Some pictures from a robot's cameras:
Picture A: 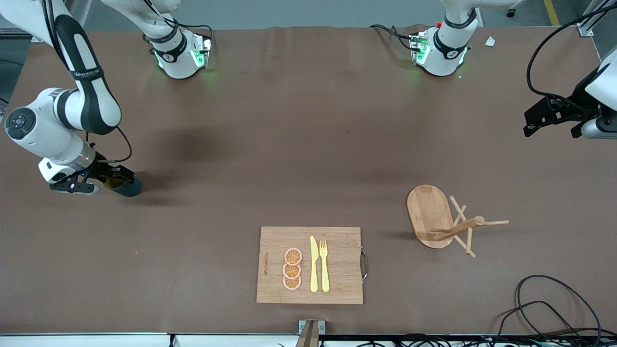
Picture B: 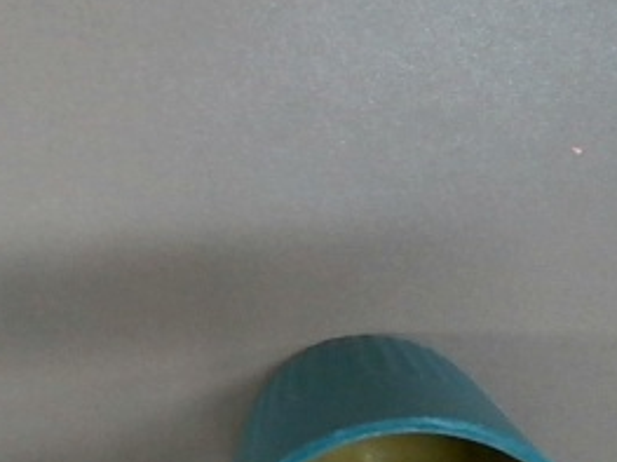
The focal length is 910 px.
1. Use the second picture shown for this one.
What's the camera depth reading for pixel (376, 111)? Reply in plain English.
Its depth is about 255 millimeters.
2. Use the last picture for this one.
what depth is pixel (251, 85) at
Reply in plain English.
254 millimeters, roughly.
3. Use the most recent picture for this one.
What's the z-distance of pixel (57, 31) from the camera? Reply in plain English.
Somewhere near 253 millimeters.
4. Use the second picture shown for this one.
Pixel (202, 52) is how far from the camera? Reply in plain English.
It's 254 millimeters away.
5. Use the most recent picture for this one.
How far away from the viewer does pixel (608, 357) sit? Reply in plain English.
261 millimeters from the camera.
